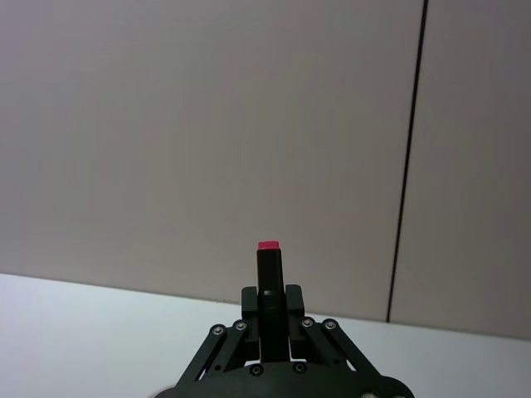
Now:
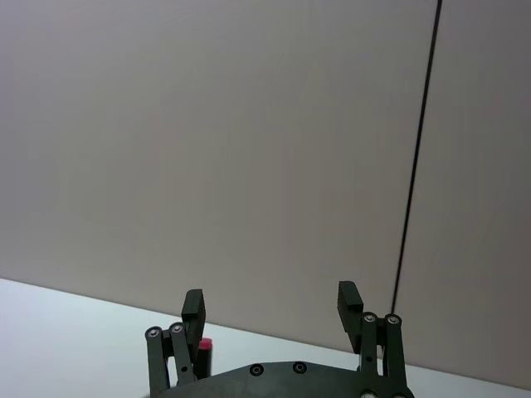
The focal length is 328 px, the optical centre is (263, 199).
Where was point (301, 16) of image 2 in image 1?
out of view
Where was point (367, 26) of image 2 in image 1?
out of view
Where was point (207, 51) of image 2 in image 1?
out of view
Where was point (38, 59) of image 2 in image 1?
out of view
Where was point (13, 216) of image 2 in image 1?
out of view
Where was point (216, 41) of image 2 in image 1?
out of view
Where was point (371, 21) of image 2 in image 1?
out of view
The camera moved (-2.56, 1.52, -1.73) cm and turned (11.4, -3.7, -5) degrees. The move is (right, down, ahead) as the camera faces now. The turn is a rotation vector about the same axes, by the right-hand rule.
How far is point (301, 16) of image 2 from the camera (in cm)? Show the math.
Match in image 1: out of view, so can't triangulate
Depth ≈ 42.6 cm
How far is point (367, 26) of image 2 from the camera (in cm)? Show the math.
Match in image 1: out of view, so can't triangulate
Depth ≈ 41.1 cm
